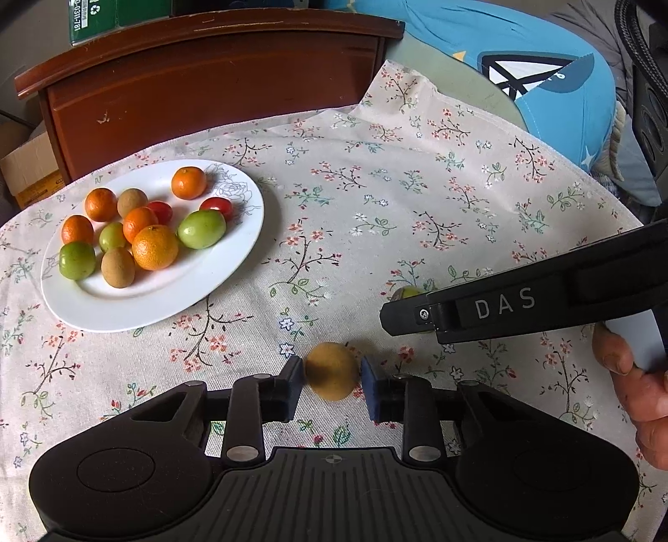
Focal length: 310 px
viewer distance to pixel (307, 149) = 327 mm
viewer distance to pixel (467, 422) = 78 mm
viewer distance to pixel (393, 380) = 109 mm
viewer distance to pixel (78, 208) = 224 mm
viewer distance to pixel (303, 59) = 321 mm
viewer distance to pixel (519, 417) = 70 mm
